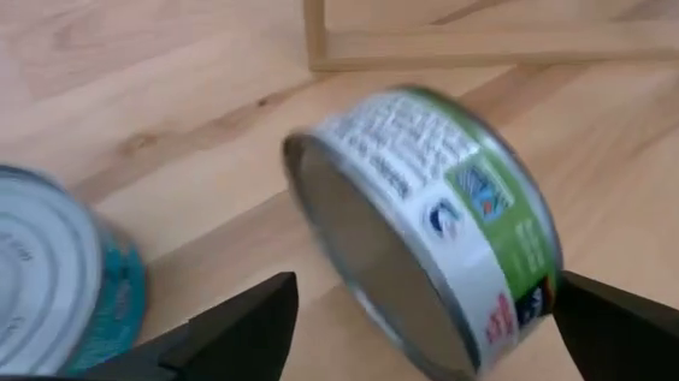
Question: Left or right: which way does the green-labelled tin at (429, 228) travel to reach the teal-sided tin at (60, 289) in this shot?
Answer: Left.

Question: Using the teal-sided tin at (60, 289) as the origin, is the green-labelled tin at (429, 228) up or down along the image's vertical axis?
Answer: Up.

